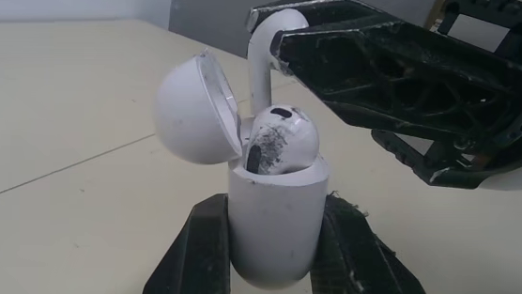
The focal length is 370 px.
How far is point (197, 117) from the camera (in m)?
0.070
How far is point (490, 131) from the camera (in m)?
0.095
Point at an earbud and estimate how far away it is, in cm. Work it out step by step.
Position in the image: (284, 136)
Endpoints: (249, 139), (318, 139)
Span in pixels = 318 - 249 = 69 px
Real span ≈ 1.4 cm
Distance = focal length · real span / span in pixels = 370 · 1.4 / 69 = 7.5 cm
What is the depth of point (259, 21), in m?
0.079
